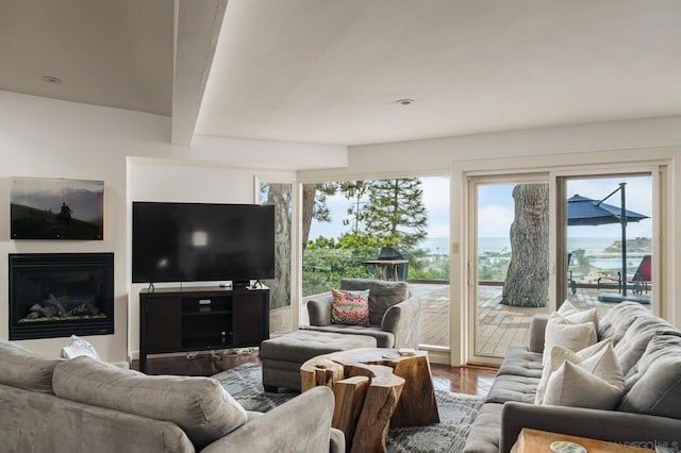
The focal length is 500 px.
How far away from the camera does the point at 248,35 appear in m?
2.69

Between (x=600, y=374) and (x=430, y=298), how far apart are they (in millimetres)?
3480

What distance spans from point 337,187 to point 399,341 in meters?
2.25

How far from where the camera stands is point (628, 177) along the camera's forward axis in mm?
4660

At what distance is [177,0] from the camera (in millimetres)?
2242

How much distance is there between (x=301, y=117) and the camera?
4520 millimetres

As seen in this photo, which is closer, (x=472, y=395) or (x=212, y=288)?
(x=472, y=395)

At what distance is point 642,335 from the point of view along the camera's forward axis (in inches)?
96.0

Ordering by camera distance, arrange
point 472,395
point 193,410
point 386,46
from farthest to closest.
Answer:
point 472,395 > point 386,46 > point 193,410

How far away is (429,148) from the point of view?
5.45m

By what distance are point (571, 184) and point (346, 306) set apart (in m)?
2.51

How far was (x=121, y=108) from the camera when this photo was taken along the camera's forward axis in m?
4.86

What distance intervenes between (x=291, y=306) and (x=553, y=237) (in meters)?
3.10

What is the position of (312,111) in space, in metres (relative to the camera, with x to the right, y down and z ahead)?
(-0.24, -0.99, 4.29)

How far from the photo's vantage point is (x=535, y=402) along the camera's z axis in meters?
2.42

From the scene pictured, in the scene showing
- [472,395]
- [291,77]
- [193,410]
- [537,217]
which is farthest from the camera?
[537,217]

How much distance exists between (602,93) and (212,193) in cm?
407

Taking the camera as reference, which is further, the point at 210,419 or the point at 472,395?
the point at 472,395

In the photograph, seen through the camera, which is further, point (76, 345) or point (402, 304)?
point (402, 304)

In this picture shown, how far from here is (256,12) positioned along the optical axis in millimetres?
2412

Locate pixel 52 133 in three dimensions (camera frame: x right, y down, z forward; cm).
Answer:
(-261, -84, 455)

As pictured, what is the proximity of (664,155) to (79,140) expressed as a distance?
17.4 ft

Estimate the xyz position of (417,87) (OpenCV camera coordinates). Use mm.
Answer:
(554, -997, 3604)
